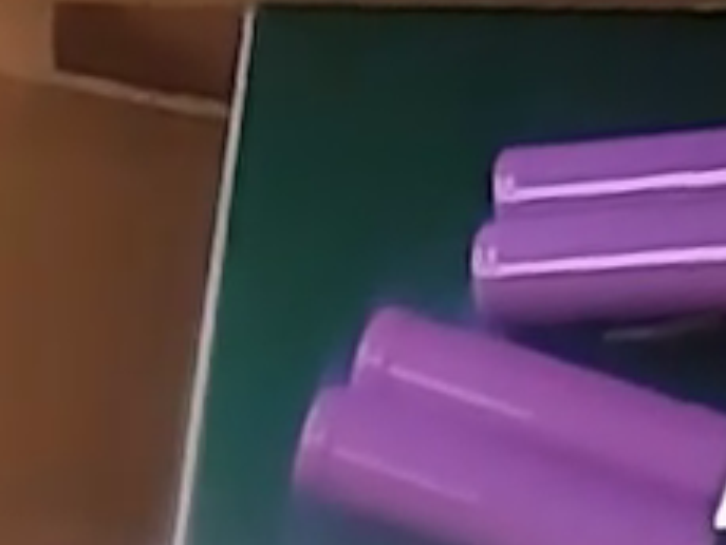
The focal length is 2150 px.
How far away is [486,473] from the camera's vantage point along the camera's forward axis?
32.5 cm

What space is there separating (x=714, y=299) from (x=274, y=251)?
157mm

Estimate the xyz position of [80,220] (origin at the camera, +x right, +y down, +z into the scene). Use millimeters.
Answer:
(-78, -14, 602)

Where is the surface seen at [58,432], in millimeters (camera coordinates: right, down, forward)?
(-91, 48, 650)

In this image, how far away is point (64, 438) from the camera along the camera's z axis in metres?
0.65

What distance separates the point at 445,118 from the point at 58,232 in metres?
0.19

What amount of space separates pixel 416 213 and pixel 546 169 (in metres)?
0.11

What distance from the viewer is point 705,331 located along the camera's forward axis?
1.141 ft

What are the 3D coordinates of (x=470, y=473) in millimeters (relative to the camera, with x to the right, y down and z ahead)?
(16, 31, 326)

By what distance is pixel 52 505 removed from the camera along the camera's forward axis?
0.67 meters

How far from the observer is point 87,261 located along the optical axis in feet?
2.00

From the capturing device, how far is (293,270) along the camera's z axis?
0.48 meters

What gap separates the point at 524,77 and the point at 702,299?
0.340 ft

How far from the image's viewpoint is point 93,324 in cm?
62.6

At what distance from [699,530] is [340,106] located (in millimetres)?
165

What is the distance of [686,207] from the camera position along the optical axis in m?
0.35

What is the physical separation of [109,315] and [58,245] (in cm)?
2.7

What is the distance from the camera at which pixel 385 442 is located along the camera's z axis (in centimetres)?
32.7
